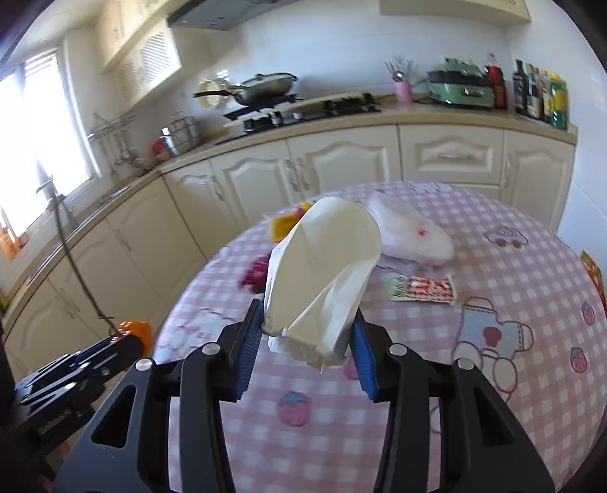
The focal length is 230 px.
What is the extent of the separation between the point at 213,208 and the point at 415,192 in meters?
1.047

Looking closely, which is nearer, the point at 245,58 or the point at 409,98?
the point at 409,98

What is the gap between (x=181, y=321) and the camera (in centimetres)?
25.6

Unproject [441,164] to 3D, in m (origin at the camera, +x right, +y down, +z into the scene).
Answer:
(0.479, -0.286, 0.669)

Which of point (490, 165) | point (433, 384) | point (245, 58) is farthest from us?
point (245, 58)

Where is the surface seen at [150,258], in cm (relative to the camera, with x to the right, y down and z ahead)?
(-82.4, 6.0, 107.4)

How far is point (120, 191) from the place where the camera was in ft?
3.335

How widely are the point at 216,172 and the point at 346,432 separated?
1084mm

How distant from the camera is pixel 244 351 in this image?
8.0 centimetres

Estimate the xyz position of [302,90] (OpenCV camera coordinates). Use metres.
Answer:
(-0.001, -0.899, 1.120)

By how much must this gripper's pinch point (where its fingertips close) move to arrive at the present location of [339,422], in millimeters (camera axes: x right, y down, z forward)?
(26, 92, 6)

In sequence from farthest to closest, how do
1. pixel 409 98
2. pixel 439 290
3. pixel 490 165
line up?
pixel 409 98 > pixel 490 165 > pixel 439 290

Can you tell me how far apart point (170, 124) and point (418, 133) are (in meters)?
1.450

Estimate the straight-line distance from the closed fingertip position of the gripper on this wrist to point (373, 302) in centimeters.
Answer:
11.4

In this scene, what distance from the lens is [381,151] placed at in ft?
2.369

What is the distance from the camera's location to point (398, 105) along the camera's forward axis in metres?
0.790

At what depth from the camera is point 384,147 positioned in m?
0.710

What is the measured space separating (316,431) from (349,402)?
0.113 feet

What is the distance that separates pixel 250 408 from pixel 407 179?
81.9 centimetres

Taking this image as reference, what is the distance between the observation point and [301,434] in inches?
5.23

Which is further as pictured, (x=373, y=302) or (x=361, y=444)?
(x=373, y=302)

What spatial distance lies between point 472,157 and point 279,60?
1.141 meters

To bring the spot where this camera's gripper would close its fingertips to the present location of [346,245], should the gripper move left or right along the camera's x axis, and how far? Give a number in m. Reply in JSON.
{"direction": "right", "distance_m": 0.022}

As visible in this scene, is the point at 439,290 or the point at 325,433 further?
the point at 439,290

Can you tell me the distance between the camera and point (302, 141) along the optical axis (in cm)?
79.1

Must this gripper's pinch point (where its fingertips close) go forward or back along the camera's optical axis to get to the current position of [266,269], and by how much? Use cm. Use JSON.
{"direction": "forward", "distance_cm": 11.3}

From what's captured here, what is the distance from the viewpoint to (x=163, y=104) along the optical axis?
1.391 metres
